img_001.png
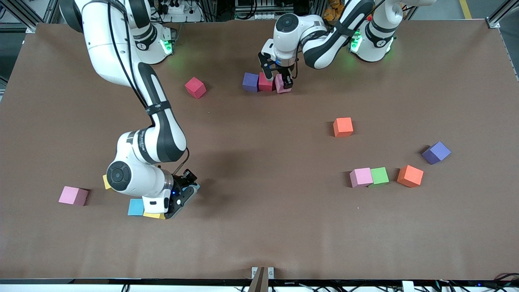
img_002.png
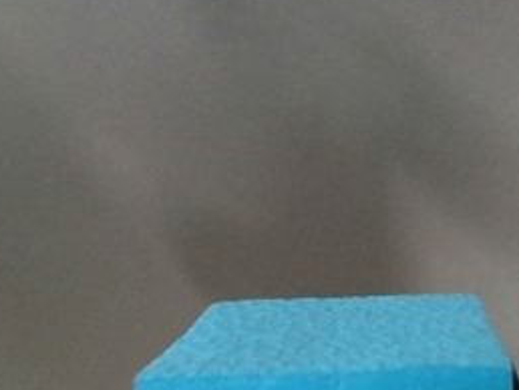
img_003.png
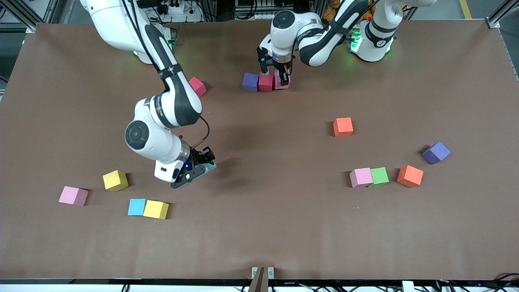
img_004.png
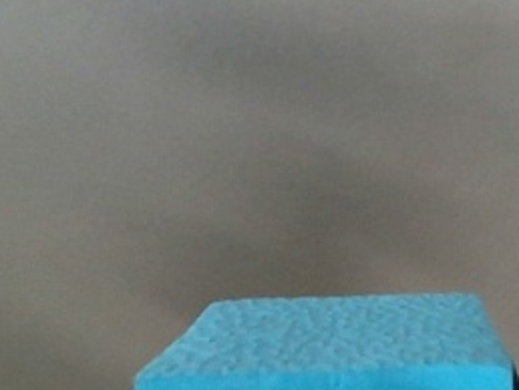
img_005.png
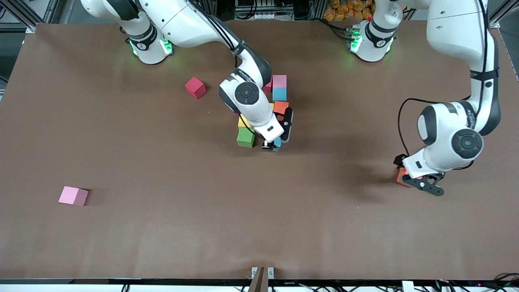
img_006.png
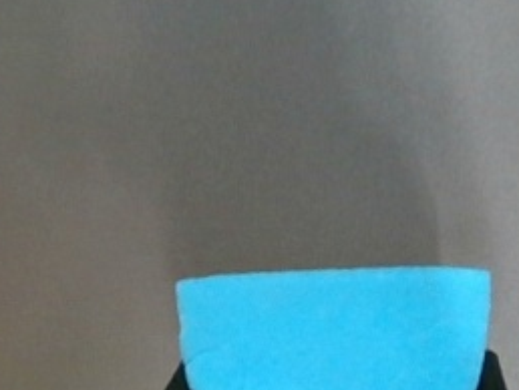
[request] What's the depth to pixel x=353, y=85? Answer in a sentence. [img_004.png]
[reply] Pixel x=353, y=85 sits 28.0 centimeters from the camera.
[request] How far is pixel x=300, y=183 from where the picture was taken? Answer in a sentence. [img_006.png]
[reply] The range from the camera to pixel x=300, y=183 is 22.9 centimeters.
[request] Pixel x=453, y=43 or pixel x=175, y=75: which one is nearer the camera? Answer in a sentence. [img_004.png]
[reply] Out of pixel x=453, y=43 and pixel x=175, y=75, closest to the camera is pixel x=453, y=43.
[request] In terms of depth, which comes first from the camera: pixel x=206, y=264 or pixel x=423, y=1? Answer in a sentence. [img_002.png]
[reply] Looking at pixel x=206, y=264 and pixel x=423, y=1, what sits nearer the lens is pixel x=423, y=1.
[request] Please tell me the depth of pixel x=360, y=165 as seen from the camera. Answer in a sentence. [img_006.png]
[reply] From the lens, pixel x=360, y=165 is about 22.6 centimeters away.
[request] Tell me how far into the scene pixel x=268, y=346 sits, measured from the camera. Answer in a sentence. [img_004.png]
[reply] The distance from the camera to pixel x=268, y=346 comes out to 13.1 centimeters.
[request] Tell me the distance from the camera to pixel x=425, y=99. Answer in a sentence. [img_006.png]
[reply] Relative to the camera, pixel x=425, y=99 sits at a depth of 22.3 centimeters.
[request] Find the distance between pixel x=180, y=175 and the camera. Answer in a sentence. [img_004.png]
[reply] The camera depth at pixel x=180, y=175 is 31.4 centimeters.
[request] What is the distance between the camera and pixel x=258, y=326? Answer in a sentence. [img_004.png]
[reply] Pixel x=258, y=326 has a depth from the camera of 14.5 centimeters.
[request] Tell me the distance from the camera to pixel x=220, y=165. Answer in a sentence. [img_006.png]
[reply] Pixel x=220, y=165 has a depth from the camera of 23.4 centimeters.
